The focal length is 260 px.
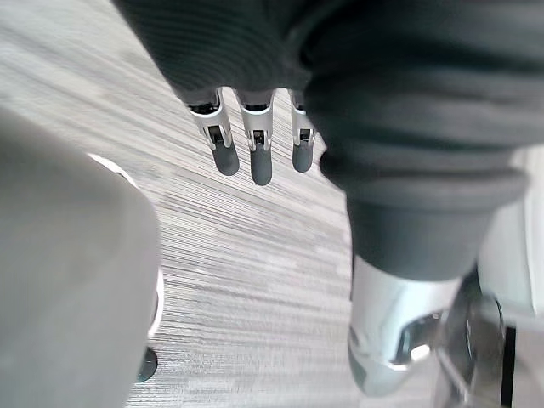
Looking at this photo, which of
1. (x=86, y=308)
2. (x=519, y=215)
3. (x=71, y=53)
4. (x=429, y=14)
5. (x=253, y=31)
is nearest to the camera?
(x=429, y=14)

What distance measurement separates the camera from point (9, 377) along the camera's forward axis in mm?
98

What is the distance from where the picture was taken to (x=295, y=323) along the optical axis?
665 millimetres

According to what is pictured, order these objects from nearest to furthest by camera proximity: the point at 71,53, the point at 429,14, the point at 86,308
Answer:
1. the point at 429,14
2. the point at 86,308
3. the point at 71,53

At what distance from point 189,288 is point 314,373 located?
42.2 centimetres

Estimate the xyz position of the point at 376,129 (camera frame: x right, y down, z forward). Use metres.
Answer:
(0.020, -0.017, 0.052)

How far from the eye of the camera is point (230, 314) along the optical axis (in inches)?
22.70

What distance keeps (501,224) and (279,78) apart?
1097 mm

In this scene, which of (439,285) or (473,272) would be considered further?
(473,272)

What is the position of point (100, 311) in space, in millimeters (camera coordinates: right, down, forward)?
(-95, 53, 136)

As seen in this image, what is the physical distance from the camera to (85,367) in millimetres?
127

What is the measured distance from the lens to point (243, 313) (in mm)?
593

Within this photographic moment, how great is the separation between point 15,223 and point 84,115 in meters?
0.45

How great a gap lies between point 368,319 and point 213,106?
0.11 metres

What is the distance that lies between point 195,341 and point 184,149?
1.322 feet

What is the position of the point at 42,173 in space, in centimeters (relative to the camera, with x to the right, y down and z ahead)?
(-12.5, -2.0, 13.5)

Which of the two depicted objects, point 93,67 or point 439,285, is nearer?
point 439,285

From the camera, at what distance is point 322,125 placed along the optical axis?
60 mm

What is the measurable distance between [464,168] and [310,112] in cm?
3.5

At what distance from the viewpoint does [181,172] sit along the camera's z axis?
0.53m

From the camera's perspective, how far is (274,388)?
2.055 ft

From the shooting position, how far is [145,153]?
50.2 cm
